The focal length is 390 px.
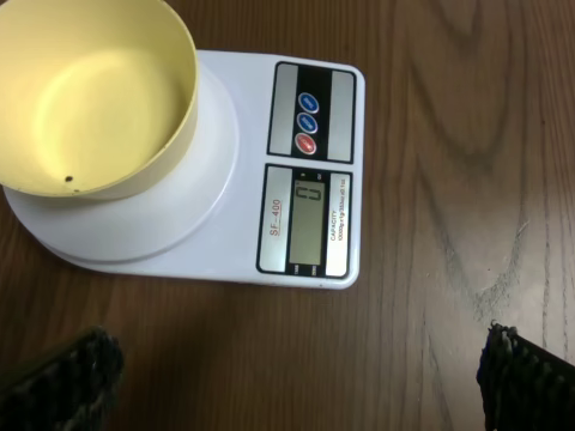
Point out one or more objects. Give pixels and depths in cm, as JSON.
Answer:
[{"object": "scale", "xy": [301, 205], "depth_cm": 24.2}, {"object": "bowl", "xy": [74, 97], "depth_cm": 23.4}]

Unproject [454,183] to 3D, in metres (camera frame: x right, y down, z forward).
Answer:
(0.114, -0.022, 0.260)

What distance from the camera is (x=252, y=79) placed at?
0.852 feet

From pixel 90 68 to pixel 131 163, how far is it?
2.63 inches

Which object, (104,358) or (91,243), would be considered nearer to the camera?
(104,358)

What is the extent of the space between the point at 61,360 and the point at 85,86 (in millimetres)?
203

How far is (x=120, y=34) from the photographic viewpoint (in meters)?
0.220

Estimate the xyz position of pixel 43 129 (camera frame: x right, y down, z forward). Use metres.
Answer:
(-0.141, -0.050, 0.229)

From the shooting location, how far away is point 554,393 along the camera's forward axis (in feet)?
0.232

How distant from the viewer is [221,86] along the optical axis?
0.815 feet

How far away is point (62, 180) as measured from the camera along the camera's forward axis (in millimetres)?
221

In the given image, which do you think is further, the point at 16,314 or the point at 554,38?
the point at 554,38

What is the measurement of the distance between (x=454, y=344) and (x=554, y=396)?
0.179 meters

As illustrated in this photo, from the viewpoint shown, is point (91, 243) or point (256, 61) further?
point (256, 61)

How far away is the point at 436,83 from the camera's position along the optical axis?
27.8 centimetres

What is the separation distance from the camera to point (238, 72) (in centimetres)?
26.1

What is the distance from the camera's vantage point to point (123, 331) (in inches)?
9.68

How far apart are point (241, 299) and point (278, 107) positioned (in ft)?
0.416
